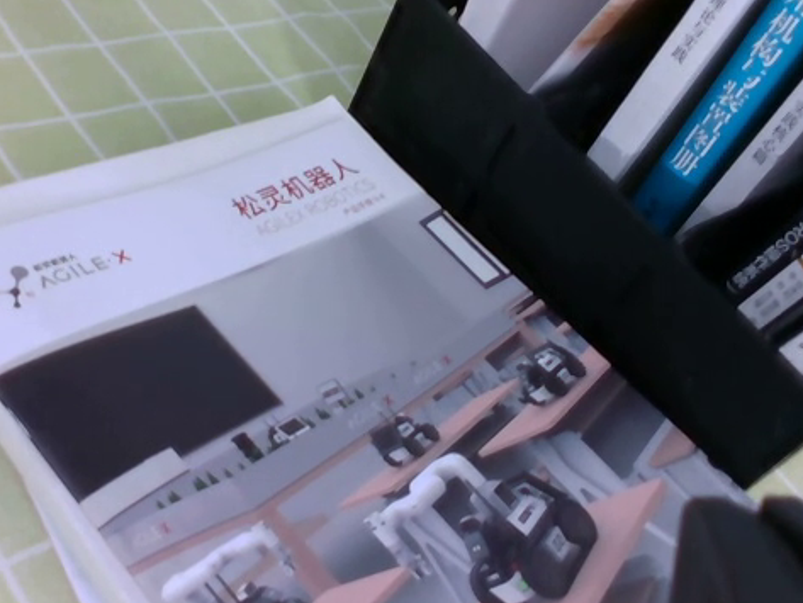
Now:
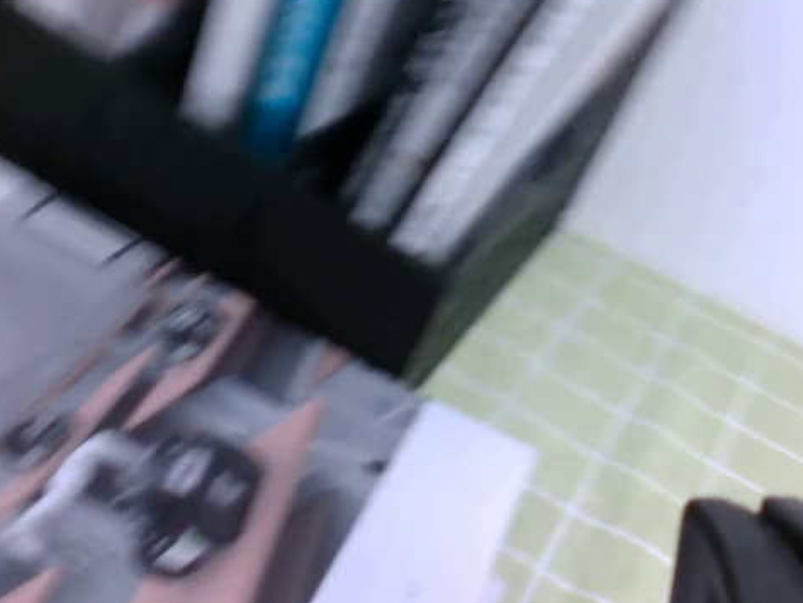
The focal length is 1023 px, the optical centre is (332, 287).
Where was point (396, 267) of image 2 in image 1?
[779, 377]
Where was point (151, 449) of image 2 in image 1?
[496, 483]
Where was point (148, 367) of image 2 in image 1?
[506, 400]
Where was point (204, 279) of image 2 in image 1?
[565, 329]
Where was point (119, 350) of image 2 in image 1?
[486, 375]
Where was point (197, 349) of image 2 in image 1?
[551, 396]
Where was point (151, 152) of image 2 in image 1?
[553, 195]
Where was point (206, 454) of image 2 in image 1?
[546, 503]
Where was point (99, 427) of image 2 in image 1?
[455, 446]
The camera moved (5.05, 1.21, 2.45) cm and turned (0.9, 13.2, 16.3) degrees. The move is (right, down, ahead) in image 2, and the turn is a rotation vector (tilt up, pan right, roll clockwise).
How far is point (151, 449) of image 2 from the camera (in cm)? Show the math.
Same point in image 1: (496, 483)
Lens distortion: small
With the camera's turn undone = (496, 483) rotated by (-0.9, -13.2, -16.3) degrees = (312, 476)
Disparity in x = 312 - 151 = 161 px
Pixels from centre = 312 - 332 = -20 px
Depth = (focal length · move right - pixels from centre · move ahead) / disparity = (1023 · 5.05 - (-20) · 2.45) / 161 = (5166.15 - (-49)) / 161 = 5215.15 / 161 = 32.4 cm
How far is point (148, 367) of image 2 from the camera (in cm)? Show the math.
Same point in image 1: (506, 400)
Lens distortion: small
With the camera's turn undone = (506, 400) rotated by (-0.9, -13.2, -16.3) degrees = (298, 395)
Disparity in x = 298 - 148 = 150 px
Pixels from centre = 298 - 332 = -34 px
Depth = (focal length · move right - pixels from centre · move ahead) / disparity = (1023 · 5.05 - (-34) · 2.45) / 150 = (5166.15 - (-83.3)) / 150 = 5249.45 / 150 = 35.0 cm
